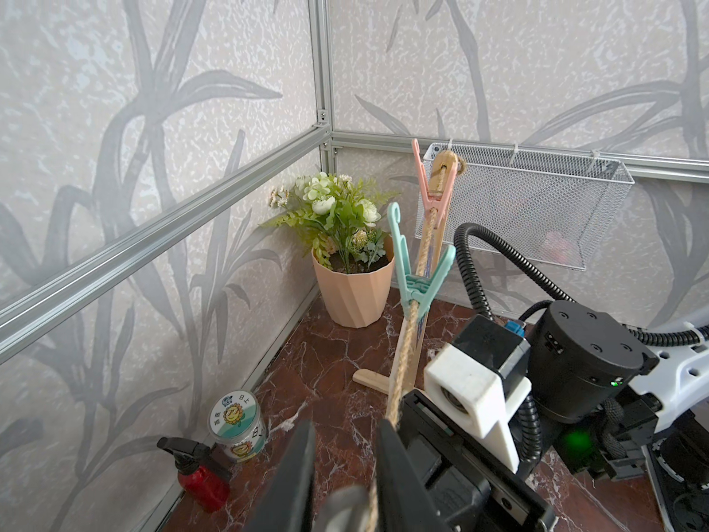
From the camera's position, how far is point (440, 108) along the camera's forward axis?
0.649 metres

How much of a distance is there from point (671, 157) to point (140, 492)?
1051 mm

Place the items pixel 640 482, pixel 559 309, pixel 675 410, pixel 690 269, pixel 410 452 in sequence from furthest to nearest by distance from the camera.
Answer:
pixel 690 269, pixel 640 482, pixel 675 410, pixel 559 309, pixel 410 452

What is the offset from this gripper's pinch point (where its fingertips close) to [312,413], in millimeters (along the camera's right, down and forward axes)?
(-81, 224, 495)

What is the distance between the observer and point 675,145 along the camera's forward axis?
21.41 inches

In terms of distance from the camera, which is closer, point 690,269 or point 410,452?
point 410,452

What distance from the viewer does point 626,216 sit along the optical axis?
2.071 ft

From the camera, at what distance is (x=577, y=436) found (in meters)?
0.242

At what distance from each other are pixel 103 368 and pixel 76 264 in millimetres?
137

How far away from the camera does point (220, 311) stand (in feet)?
1.814

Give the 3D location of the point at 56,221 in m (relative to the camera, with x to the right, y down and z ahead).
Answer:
(-0.307, -0.043, 0.297)

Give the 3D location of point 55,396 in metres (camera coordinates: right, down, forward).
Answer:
(-0.338, 0.138, 0.326)

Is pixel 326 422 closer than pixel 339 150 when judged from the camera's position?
Yes

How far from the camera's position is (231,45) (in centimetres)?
45.7

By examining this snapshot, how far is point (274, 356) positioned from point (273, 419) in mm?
154

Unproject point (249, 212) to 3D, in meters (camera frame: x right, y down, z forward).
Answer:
(-0.204, -0.097, 0.572)

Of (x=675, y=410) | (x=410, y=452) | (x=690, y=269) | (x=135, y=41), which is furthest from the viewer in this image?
(x=690, y=269)

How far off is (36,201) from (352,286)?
0.483 metres

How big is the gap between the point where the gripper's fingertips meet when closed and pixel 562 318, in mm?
184

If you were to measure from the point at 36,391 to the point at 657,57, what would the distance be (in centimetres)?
96.2

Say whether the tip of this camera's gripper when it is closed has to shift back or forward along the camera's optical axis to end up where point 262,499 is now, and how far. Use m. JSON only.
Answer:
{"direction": "back", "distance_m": 0.031}

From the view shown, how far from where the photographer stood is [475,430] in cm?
14.6

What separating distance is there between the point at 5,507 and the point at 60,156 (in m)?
0.350

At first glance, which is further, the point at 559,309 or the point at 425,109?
the point at 425,109

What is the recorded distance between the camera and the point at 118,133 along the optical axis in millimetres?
335

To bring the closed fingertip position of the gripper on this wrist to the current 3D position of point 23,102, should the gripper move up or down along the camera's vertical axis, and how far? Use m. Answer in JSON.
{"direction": "up", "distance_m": 0.188}

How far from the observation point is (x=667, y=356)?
0.823 feet
